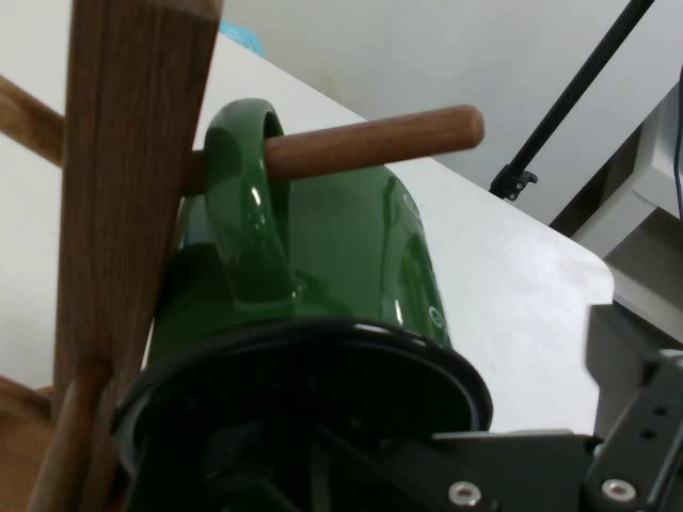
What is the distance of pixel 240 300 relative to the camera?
13.9 centimetres

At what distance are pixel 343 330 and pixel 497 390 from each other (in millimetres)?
379

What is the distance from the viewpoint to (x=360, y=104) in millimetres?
1027

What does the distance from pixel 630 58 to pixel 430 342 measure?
2.760ft

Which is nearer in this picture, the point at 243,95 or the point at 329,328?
the point at 329,328

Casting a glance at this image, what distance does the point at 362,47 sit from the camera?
3.155ft

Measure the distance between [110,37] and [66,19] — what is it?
525 millimetres

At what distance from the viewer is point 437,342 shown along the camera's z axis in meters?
0.142

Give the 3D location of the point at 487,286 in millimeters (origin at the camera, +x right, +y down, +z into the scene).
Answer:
(123, 27, 547)

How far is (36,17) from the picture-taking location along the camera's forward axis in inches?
21.66

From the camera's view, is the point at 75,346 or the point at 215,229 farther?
the point at 75,346

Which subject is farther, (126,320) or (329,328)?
(126,320)

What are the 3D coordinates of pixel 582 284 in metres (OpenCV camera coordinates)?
(0.217, 0.026, 0.589)

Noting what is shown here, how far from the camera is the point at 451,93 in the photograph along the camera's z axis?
965 millimetres

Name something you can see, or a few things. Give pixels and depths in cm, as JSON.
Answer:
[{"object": "post", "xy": [118, 204], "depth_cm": 13.2}]

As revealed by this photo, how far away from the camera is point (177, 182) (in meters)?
0.130

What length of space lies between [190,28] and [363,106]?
0.944m

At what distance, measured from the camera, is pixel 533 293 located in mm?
560
